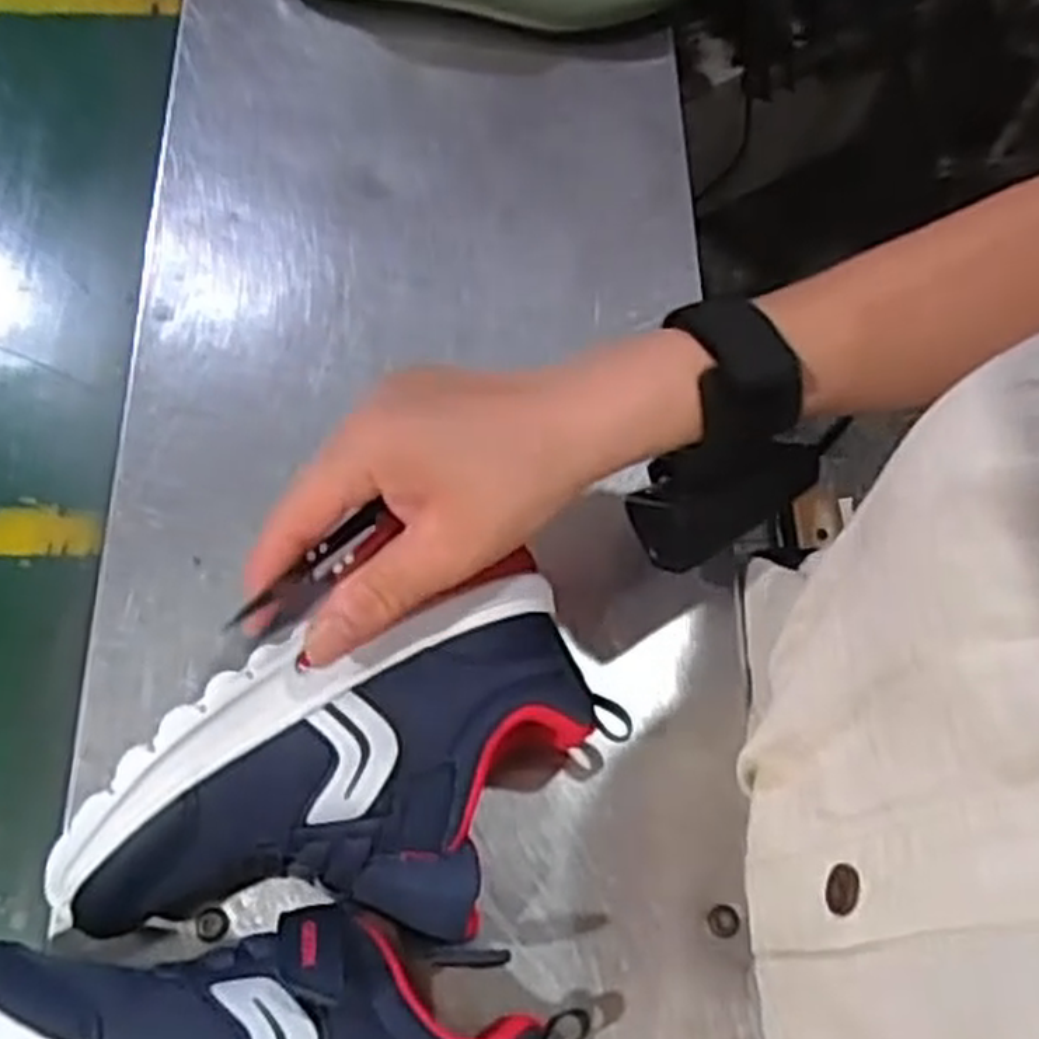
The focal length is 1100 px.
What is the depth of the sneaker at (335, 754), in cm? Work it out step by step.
Edge pixels: (46, 904), (621, 713)
Physical size parallel to the image plane ≈ 21.0 cm
Size in the image = √((621 - 46)² + (904 - 713)²) = 606 px
Distance from the camera = focal length × physical size / size in the image = 1100 × 21.0 / 606 = 38.1 cm
